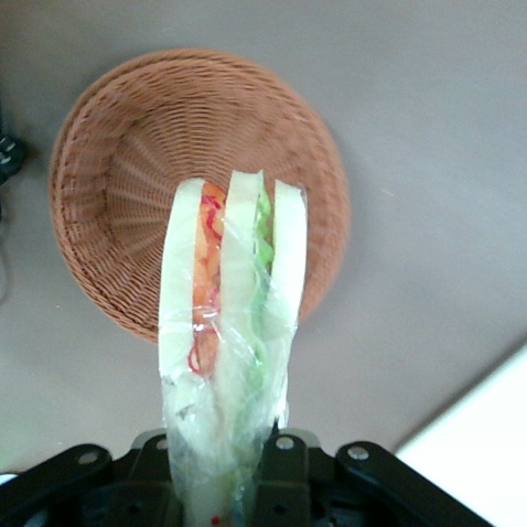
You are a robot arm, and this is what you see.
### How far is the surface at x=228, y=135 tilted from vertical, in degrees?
roughly 88 deg

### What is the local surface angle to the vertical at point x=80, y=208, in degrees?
roughly 31 deg

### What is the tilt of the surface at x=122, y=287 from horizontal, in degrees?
roughly 57 deg

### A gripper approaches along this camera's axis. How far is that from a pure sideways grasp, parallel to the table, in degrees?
roughly 71 deg

